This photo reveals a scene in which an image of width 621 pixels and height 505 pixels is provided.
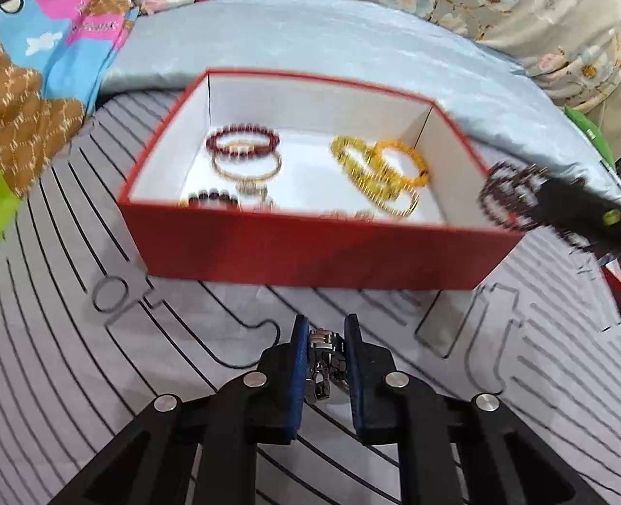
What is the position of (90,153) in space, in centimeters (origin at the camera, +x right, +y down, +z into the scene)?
(-22.1, -9.6, 22.4)

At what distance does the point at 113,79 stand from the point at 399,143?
1.220ft

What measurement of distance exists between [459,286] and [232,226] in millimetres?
157

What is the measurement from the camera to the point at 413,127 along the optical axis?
27.9cm

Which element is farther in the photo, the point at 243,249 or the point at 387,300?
the point at 387,300

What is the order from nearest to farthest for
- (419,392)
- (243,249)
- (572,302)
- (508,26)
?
(419,392) < (243,249) < (572,302) < (508,26)

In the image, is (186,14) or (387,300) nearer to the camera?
(387,300)

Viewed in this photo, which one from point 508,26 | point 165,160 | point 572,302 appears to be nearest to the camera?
point 165,160

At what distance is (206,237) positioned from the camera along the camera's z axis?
0.448 ft

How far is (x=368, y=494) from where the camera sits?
4.50 inches

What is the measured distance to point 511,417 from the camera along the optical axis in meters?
0.053

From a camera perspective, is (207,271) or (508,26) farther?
(508,26)

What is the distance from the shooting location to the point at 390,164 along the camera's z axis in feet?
0.898

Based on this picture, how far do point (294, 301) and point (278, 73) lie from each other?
0.200 meters

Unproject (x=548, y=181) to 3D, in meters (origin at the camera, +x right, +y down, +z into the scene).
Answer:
(0.101, -0.030, 0.094)

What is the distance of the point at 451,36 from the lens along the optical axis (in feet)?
2.504

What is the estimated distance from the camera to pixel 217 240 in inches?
5.47

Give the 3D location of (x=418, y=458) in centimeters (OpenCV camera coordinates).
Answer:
(2.1, 4.2, 4.6)

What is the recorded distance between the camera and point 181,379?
0.448ft

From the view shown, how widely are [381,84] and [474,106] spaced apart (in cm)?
16.5

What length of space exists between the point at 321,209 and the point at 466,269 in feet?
0.373

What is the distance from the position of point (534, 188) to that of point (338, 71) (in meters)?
0.308

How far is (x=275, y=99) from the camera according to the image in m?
0.254
